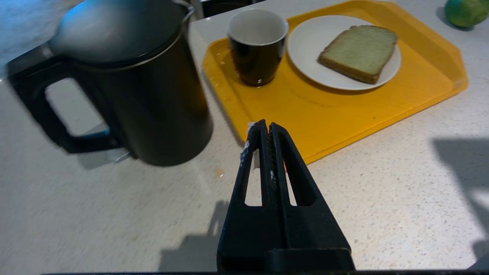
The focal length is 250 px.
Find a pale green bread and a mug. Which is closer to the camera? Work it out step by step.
Pale green bread: pixel (357, 54), depth ≈ 41.5 cm
Mug: pixel (258, 28), depth ≈ 37.4 cm
Comparison: 37.4 < 41.5
Answer: mug
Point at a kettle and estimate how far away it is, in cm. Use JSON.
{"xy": [117, 48], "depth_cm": 18.4}
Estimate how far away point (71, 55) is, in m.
0.180
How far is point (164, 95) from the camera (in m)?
0.214
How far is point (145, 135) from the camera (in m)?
0.240
